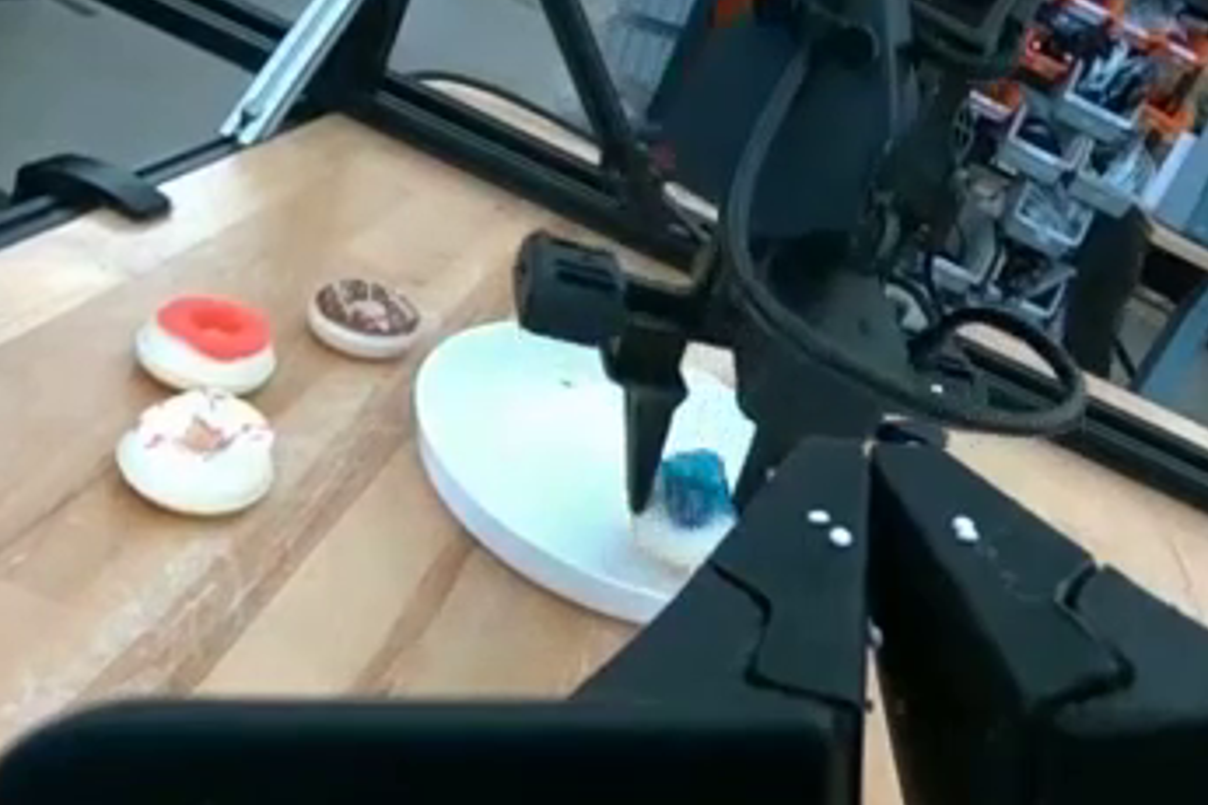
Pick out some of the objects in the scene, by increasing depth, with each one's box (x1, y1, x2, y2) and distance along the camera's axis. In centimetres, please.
1. white frosted donut: [116, 388, 277, 518], 37.8 cm
2. white frosted donut: [133, 298, 277, 396], 43.0 cm
3. red frosted donut: [154, 298, 270, 360], 43.8 cm
4. white frosted donut: [308, 276, 424, 360], 50.7 cm

